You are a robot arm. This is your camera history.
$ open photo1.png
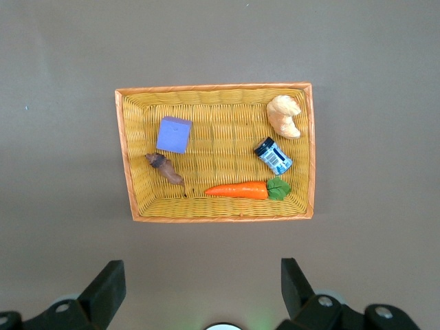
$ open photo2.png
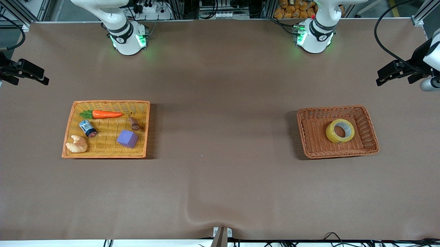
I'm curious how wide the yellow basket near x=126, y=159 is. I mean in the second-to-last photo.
15.7in
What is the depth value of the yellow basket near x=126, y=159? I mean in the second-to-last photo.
21.8in
